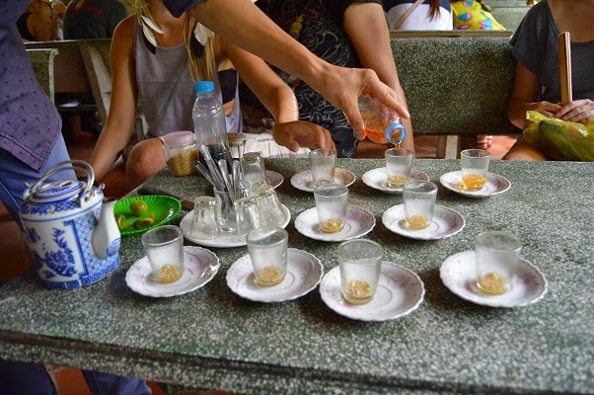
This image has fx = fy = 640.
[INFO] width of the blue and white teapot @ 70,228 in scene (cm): 14.0
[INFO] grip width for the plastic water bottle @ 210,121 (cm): 5.9
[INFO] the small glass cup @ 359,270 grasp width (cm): 4.3
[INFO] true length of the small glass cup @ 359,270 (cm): 6.8
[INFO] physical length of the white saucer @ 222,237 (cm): 13.2
